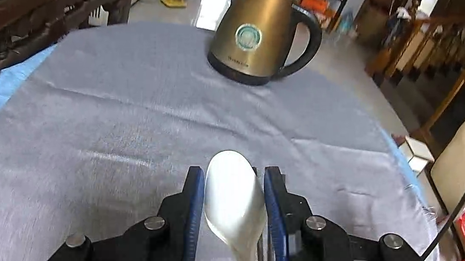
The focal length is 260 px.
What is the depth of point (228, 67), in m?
0.53
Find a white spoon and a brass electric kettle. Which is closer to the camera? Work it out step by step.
White spoon: at (234, 198), depth ≈ 12.0 cm
Brass electric kettle: at (251, 45), depth ≈ 49.5 cm
Comparison: 12.0 < 49.5
Closer: white spoon
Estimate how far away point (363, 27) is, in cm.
436.3
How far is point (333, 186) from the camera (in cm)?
39.3
